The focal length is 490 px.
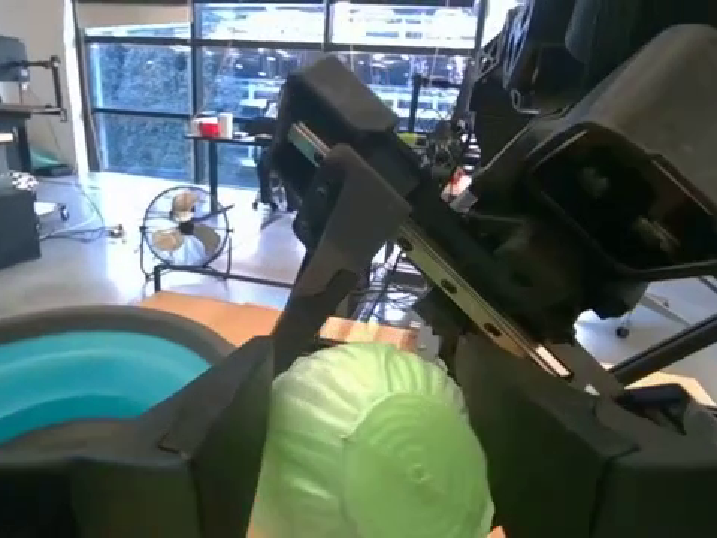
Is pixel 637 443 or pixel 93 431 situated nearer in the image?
pixel 637 443

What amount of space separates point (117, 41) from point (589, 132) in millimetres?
5758

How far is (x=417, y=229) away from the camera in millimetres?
152

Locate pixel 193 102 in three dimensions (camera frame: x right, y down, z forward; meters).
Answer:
(-1.654, -1.665, 4.751)

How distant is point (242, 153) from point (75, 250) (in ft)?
5.513

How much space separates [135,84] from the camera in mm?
4811

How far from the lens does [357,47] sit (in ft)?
14.474

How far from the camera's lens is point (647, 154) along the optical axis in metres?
0.104

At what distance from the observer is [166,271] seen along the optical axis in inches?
124.12

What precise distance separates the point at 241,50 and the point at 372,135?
5.059 m

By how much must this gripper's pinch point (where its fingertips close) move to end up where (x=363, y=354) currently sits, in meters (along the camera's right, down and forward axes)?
(-0.002, -0.001, -0.003)

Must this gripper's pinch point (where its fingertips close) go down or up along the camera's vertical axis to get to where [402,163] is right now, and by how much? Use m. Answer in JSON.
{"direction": "up", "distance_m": 0.051}

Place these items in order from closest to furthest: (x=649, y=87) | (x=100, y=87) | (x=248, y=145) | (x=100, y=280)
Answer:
(x=649, y=87)
(x=100, y=280)
(x=248, y=145)
(x=100, y=87)

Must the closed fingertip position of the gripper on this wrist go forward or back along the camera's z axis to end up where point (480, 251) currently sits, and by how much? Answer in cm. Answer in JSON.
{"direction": "forward", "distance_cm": 4.0}

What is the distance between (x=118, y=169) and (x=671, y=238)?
5567mm

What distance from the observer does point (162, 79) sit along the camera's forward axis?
15.604ft

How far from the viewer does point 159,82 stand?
476.8 centimetres

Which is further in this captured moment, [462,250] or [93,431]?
[93,431]

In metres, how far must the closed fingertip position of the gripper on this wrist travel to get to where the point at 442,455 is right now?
0.025

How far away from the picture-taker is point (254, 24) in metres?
4.565

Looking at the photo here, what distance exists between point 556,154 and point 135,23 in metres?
5.694

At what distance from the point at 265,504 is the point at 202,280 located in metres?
3.203

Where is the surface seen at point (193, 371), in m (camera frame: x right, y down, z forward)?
(-0.103, 0.064, 0.294)

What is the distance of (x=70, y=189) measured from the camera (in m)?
4.418

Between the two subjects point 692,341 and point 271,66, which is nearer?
point 692,341

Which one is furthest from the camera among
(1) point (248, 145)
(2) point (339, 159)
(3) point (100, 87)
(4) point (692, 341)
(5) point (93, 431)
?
(3) point (100, 87)

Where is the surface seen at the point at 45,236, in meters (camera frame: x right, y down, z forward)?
(-2.506, -0.257, 3.706)
